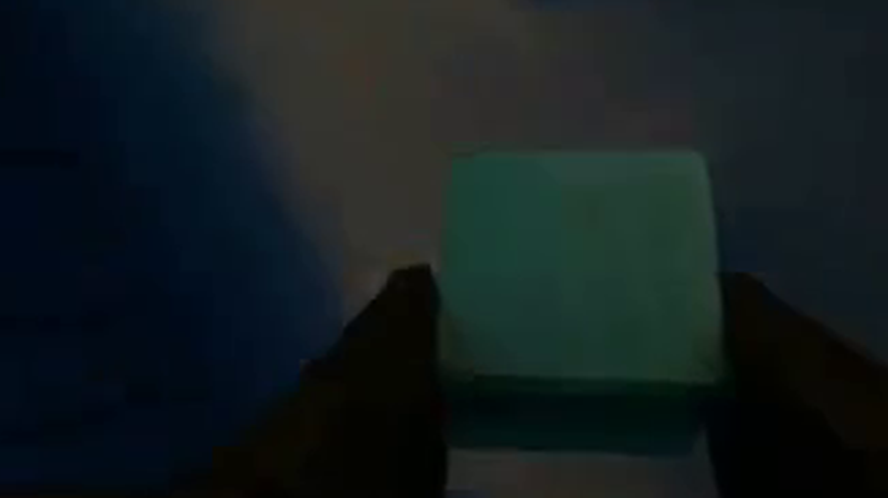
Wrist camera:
grip width for the green block near [578, 341]	1.1 in.
the green block near [578, 341] depth	3.5 in.
